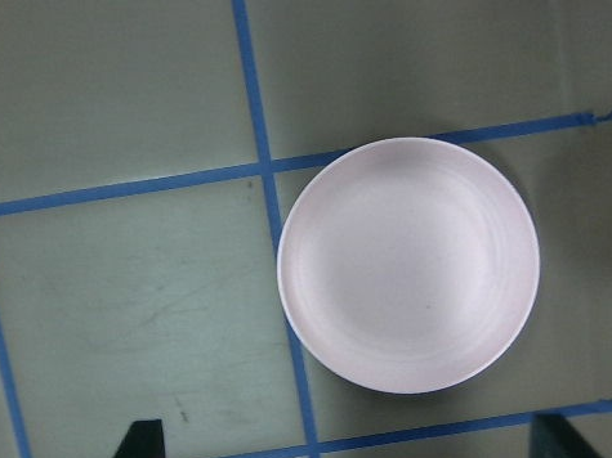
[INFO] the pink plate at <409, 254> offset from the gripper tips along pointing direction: 32.0cm
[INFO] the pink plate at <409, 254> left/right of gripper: right
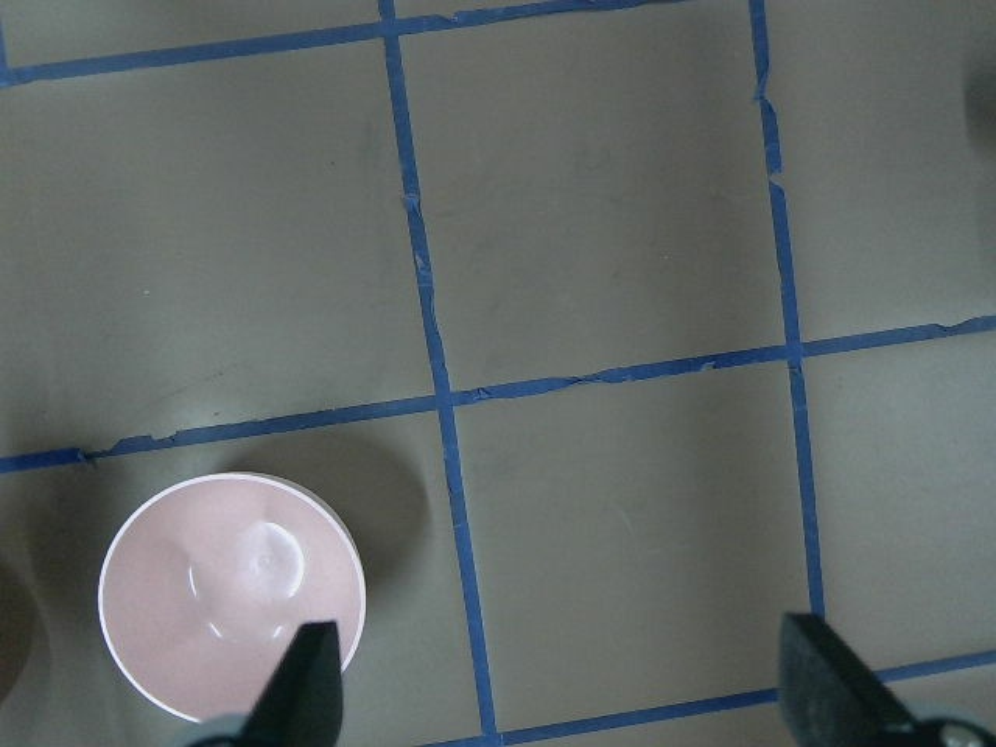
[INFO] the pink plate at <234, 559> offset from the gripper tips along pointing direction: 30.4cm
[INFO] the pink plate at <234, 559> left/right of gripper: left
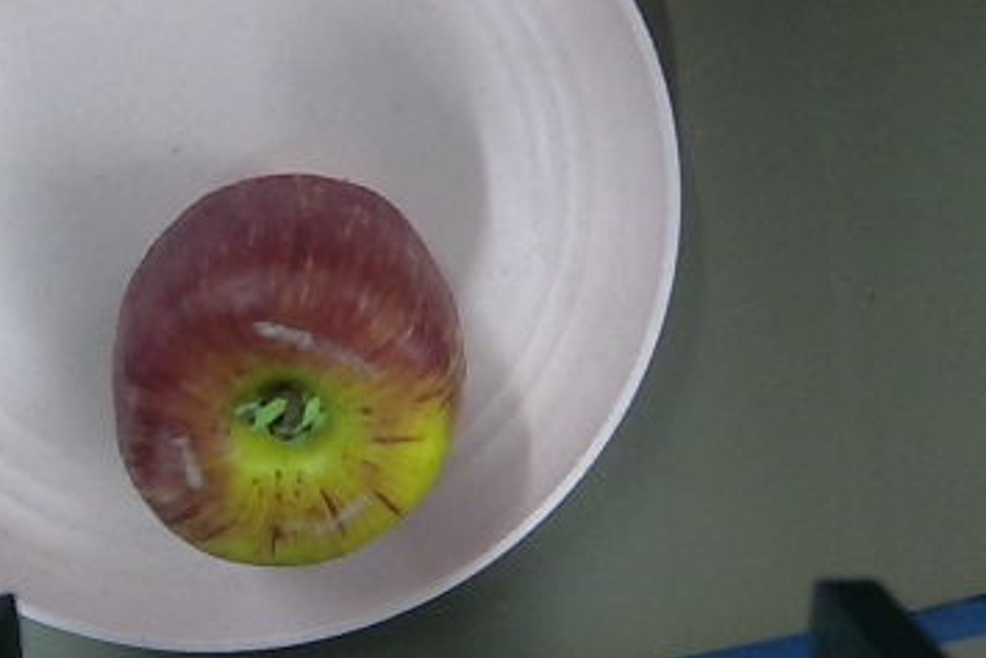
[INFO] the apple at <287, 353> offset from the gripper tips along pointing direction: 7.3cm
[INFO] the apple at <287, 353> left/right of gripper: left
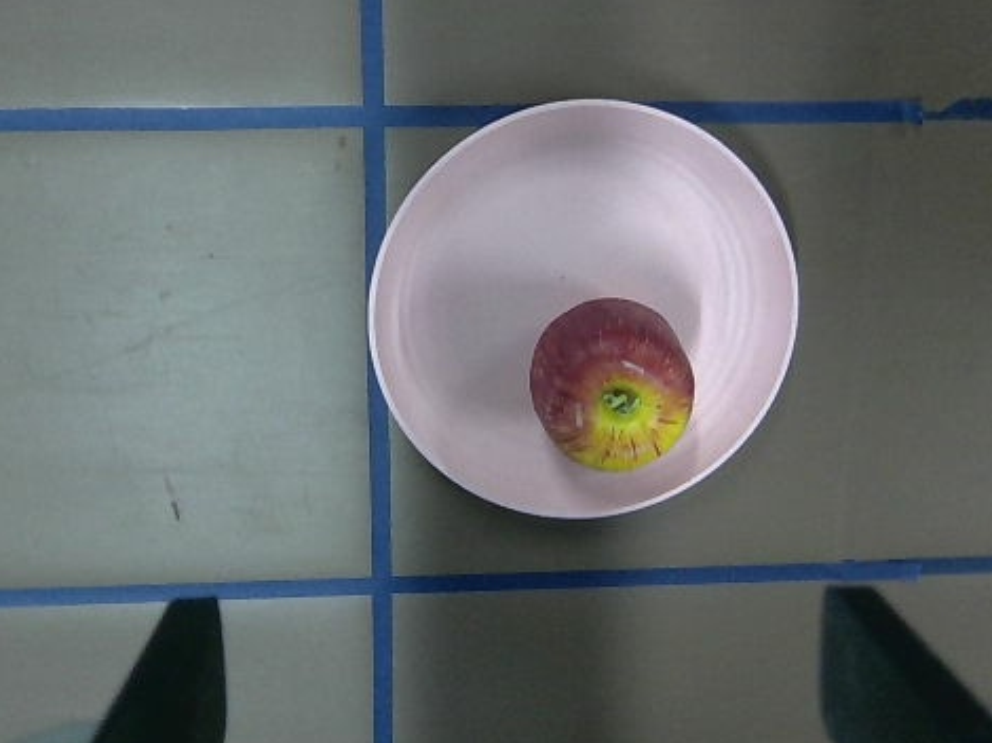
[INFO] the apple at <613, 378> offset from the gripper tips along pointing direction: 25.1cm
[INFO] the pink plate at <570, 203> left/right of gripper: right
